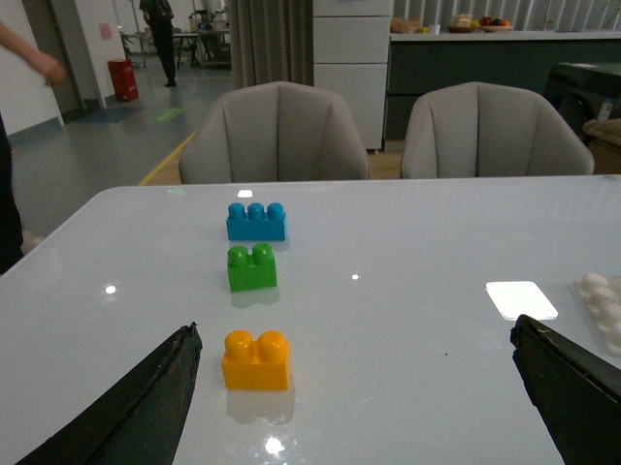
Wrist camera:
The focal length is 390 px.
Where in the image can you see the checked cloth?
I can't see the checked cloth here.
